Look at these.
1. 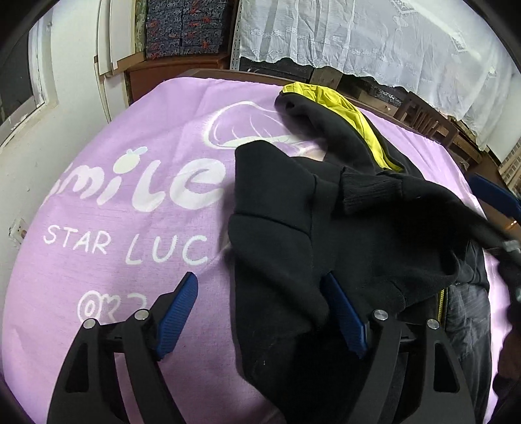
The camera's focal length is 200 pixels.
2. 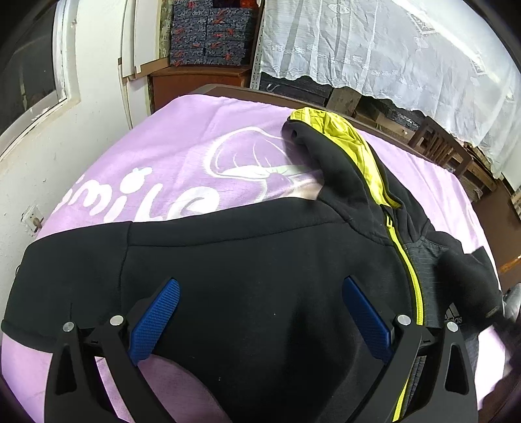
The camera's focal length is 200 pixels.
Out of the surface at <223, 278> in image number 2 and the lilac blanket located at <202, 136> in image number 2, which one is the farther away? The lilac blanket located at <202, 136> in image number 2 is deeper.
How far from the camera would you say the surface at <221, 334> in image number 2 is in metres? Depth: 0.119 m.
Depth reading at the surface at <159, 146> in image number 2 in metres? 0.240 m from the camera.
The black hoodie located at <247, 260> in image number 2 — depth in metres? The depth is 0.154 m.
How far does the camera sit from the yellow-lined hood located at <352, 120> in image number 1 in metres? 0.225 m.
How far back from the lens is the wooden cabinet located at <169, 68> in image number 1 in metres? Depth: 0.764 m.
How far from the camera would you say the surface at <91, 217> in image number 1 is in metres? Close to 0.135 m.
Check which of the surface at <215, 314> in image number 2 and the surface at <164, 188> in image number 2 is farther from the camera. The surface at <164, 188> in image number 2 is deeper.
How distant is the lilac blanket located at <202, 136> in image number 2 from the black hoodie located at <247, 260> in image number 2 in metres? roughly 0.205 m
